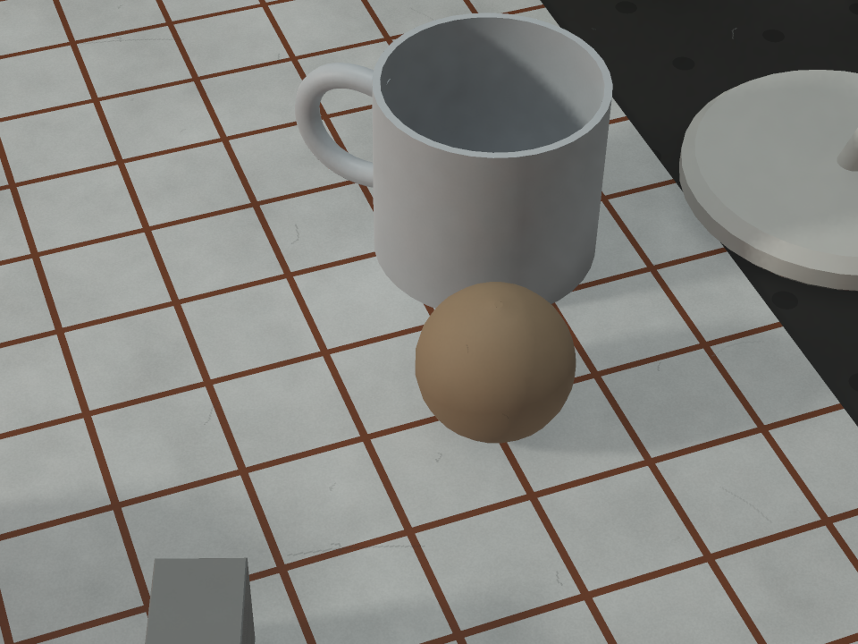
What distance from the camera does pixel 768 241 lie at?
675 millimetres

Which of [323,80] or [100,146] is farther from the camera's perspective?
[100,146]

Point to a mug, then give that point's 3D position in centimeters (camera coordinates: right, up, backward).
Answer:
[475,196], at (1.7, 4.5, -62.3)

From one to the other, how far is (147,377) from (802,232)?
0.26 metres

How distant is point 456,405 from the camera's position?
23.17 inches

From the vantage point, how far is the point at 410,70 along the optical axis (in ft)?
2.21

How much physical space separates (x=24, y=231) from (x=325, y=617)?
0.749 ft

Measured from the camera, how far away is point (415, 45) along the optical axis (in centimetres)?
66.7

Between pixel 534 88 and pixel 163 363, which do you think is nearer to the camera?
pixel 163 363

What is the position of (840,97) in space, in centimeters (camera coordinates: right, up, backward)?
(17.6, 9.6, -73.9)

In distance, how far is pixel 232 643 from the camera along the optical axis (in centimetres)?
50.5

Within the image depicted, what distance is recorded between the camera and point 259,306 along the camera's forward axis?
66.8 centimetres

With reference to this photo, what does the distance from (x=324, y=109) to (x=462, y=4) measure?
0.337 feet

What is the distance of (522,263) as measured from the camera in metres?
0.65

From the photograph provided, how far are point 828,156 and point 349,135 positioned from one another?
20.2 centimetres

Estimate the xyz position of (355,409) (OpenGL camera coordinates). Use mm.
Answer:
(-27, -32, -630)

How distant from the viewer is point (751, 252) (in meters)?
0.68

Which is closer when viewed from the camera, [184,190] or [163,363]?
[163,363]
